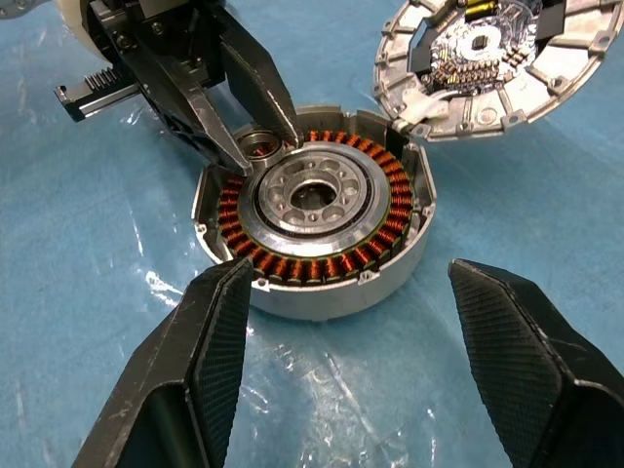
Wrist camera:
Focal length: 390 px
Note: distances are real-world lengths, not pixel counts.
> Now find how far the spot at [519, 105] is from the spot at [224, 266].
11.6 centimetres
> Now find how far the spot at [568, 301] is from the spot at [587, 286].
1.1 centimetres
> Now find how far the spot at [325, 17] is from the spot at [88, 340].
28.6 centimetres
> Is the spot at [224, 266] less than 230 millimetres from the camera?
yep
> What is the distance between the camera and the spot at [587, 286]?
15.1 centimetres
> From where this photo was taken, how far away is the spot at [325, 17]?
30.8 centimetres
